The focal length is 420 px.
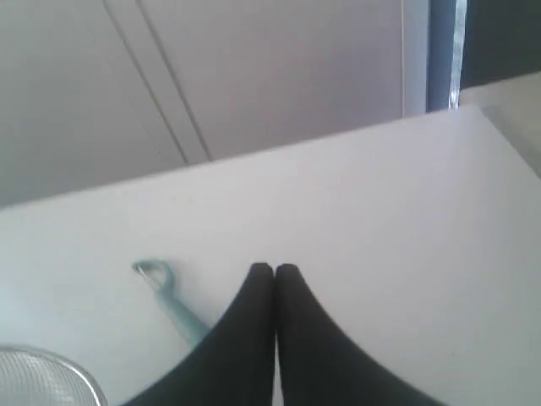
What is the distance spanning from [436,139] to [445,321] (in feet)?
0.91

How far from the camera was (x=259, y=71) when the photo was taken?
929mm

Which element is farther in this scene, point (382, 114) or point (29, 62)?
point (382, 114)

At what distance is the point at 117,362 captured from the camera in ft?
1.38

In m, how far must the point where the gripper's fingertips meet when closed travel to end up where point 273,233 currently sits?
0.39

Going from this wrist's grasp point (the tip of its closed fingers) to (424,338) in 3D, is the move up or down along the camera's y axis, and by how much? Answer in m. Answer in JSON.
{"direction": "down", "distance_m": 0.106}

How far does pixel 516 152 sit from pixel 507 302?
223 mm

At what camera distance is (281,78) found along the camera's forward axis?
94.4 cm

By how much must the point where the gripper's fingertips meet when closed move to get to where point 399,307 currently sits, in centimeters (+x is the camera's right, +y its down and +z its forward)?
(12.6, 8.6, 28.6)

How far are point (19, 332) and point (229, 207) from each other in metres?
0.28

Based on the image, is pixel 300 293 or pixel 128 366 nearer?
pixel 300 293

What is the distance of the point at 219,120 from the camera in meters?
1.01

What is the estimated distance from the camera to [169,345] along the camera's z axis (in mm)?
423

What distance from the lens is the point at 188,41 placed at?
871 millimetres

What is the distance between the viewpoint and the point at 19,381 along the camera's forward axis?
407mm

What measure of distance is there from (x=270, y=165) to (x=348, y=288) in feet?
0.77

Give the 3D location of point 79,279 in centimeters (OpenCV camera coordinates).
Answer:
(-23.1, 11.4, 51.1)

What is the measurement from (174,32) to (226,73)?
13.5 cm

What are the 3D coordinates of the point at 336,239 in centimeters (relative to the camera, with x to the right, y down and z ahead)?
(7.8, 6.2, 48.1)

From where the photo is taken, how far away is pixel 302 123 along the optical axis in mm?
1029

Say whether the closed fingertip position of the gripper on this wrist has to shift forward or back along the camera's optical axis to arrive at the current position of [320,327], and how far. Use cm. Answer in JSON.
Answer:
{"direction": "back", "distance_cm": 4.0}

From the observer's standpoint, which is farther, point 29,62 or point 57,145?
point 57,145

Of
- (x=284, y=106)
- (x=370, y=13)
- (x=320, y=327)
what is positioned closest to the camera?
(x=320, y=327)

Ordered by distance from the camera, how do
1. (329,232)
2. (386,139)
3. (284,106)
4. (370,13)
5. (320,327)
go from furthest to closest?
(284,106), (370,13), (386,139), (329,232), (320,327)

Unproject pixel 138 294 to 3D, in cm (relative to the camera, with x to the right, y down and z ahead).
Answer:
(-15.0, 12.4, 47.7)

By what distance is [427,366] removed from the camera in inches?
14.29

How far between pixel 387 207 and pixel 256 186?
0.585 feet
